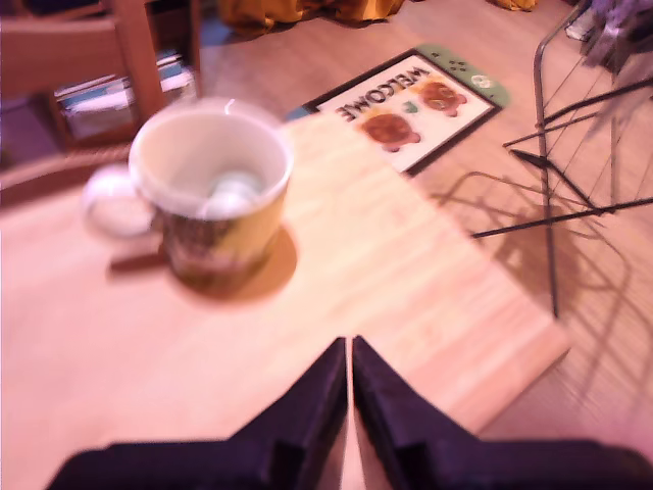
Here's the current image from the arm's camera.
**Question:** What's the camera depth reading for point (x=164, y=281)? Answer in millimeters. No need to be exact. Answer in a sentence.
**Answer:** Measured from the camera, point (x=164, y=281) is 262 mm away.

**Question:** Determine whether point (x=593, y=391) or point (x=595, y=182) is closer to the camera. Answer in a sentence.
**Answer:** The nearer to the camera, of point (x=593, y=391) and point (x=595, y=182), is point (x=593, y=391).

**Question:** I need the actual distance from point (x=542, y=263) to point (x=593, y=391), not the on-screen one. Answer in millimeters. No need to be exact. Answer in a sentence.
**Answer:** The 3D distance between point (x=542, y=263) and point (x=593, y=391) comes to 360 mm.

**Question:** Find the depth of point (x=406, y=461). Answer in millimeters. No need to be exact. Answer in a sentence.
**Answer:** The estimated depth of point (x=406, y=461) from the camera is 61 mm.

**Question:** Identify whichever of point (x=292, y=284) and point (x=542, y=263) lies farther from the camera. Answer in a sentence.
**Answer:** Of the two, point (x=292, y=284) and point (x=542, y=263), the farther is point (x=542, y=263).

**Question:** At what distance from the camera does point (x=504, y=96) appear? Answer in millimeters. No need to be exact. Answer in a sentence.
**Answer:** Point (x=504, y=96) lies at roughly 1707 mm from the camera.

